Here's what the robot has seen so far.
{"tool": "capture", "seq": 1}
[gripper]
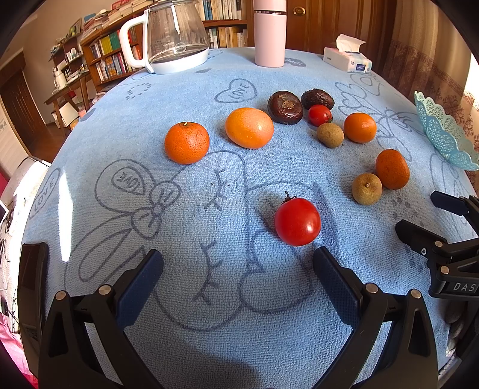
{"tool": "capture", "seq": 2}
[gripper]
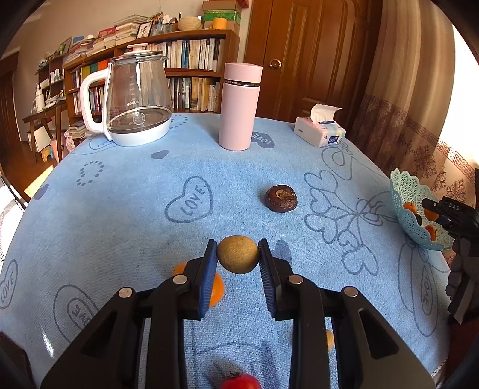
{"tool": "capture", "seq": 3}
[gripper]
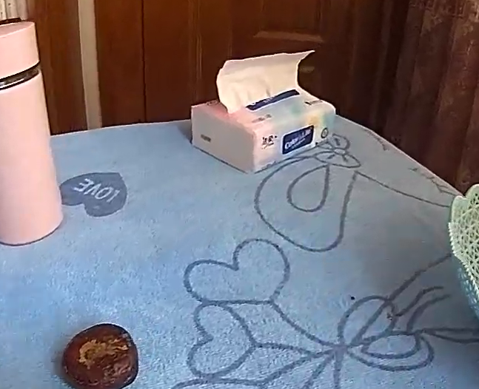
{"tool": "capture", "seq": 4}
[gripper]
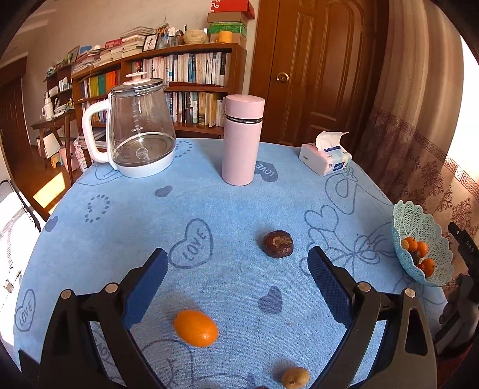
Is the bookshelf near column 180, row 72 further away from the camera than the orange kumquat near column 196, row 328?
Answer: Yes.
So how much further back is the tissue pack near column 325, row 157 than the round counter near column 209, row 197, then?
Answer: 3.1 in.
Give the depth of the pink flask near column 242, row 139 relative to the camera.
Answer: 11.4 in.
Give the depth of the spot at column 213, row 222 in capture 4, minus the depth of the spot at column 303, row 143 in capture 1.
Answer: 4.1 in.
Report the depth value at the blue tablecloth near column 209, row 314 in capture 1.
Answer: 3.4 in.
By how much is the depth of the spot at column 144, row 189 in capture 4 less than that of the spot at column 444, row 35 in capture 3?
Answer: 21.6 in.
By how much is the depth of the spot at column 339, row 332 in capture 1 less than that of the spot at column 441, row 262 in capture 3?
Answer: 9.9 in.
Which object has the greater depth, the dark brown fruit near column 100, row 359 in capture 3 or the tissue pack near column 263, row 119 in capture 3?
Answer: The tissue pack.
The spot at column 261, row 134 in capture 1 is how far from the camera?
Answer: 5.7 in.
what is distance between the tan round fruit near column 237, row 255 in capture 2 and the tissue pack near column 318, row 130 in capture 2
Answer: 15.4 in.
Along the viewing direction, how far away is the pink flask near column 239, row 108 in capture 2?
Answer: 11.2 in.
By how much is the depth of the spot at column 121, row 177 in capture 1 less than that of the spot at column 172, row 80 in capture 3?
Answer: 41.5 in.
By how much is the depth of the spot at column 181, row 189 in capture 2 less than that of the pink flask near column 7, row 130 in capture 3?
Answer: 1.7 in.
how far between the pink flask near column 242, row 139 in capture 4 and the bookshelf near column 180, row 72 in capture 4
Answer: 38.4 in.
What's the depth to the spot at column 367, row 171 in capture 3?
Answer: 17.5 in.
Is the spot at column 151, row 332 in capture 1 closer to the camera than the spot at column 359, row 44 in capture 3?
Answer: Yes.
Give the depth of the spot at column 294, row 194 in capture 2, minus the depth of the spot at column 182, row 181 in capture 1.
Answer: 3.3 in.
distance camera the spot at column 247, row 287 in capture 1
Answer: 3.8 in.
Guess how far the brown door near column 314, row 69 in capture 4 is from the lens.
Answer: 33.5 in.
